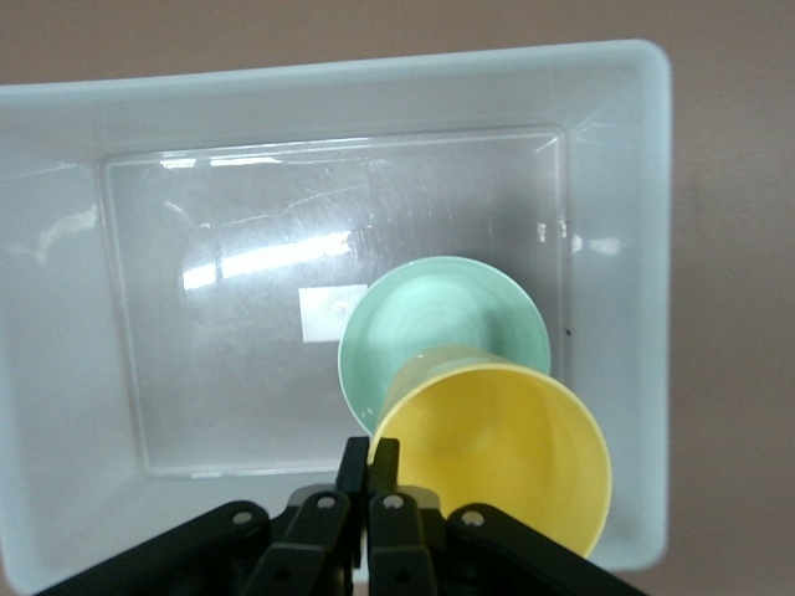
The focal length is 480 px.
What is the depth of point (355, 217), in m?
0.310
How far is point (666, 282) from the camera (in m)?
0.218
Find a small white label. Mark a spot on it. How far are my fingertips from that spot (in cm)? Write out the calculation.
Where the fingertips would meet: pixel (371, 485), depth ≈ 16.4 cm
Small white label: pixel (329, 312), depth ≈ 31.7 cm
Forward = object depth - fingertip depth = 31.7 - 16.4 = 15.3 cm
Right of the fingertips ≈ -3.7 cm
Down from the fingertips ≈ -5.6 cm
Total distance = sqrt(forward^2 + right^2 + down^2) = sqrt(15.3^2 + (-3.7)^2 + (-5.6)^2) = 16.7 cm
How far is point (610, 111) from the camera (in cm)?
24.7
